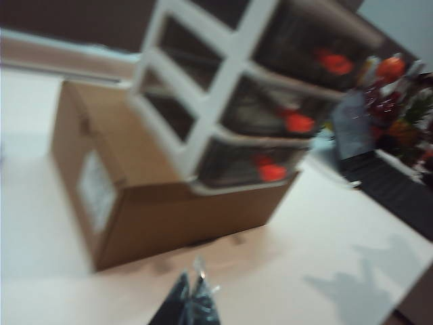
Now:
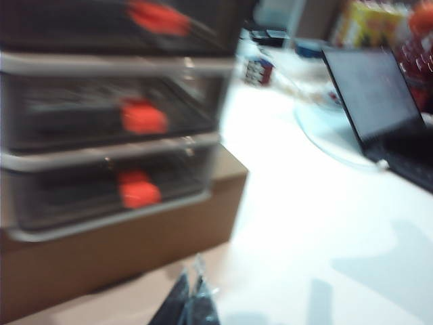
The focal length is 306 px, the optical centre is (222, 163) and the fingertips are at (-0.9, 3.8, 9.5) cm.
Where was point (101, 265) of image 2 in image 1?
[202, 225]
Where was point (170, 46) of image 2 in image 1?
[324, 80]
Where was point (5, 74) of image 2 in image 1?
[244, 78]
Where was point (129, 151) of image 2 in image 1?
[278, 143]
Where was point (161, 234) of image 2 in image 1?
[241, 209]
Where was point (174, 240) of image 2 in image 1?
[244, 215]
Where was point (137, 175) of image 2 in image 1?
[269, 160]
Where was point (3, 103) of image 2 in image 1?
[229, 95]
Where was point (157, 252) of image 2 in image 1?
[231, 223]
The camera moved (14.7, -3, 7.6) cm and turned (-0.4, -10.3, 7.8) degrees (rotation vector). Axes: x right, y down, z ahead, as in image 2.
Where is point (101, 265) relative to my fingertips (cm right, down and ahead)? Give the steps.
Same point in image 1: (202, 225)
Lens distortion: small
With the camera's turn undone = (202, 225) rotated by (0.4, 10.3, -7.8) degrees = (266, 222)
Shift in x = 266 − 101 = 165 px
Pixels from centre = 266 − 222 = 44 px
Depth = (focal length × move right − pixels from centre × move ahead) / shift = (306 × 14.7 − 44 × 7.6) / 165 = (4498.2 − 334.4) / 165 = 4163.8 / 165 = 25.2 cm
Right of the camera = (x − centre x) × depth / focal length = (101 − 222) × 25.2 / 306 = -10.0 cm
Down from the camera = (y − centre y) × depth / focal length = (265 − 163) × 25.2 / 306 = 8.4 cm
From the fingertips = (right, down, depth) − fingertips = (-10.0, 8.4, 25.2) − (-0.9, 3.8, 9.5) = (-9.1, 4.6, 15.7) cm
Is that point where the fingertips would close? no
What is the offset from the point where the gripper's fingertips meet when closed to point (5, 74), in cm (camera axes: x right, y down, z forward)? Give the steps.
Same point in image 1: (244, 78)
Lens distortion: small
With the camera's turn undone = (244, 78) rotated by (0.4, 10.3, -7.8) degrees = (288, 67)
Shift in x = 288 − 5 = 283 px
Pixels from centre = 288 − 222 = 66 px
Depth = (focal length × move right − pixels from centre × move ahead) / shift = (306 × 14.7 − 66 × 7.6) / 283 = (4498.2 − 501.6) / 283 = 3996.6 / 283 = 14.1 cm
Right of the camera = (x − centre x) × depth / focal length = (5 − 222) × 14.1 / 306 = -10.0 cm
Down from the camera = (y − centre y) × depth / focal length = (74 − 163) × 14.1 / 306 = -4.1 cm
From the fingertips = (right, down, depth) − fingertips = (-10.0, -4.1, 14.1) − (-0.9, 3.8, 9.5) = (-9.1, -7.9, 4.6) cm
Is that point where the fingertips would close? no
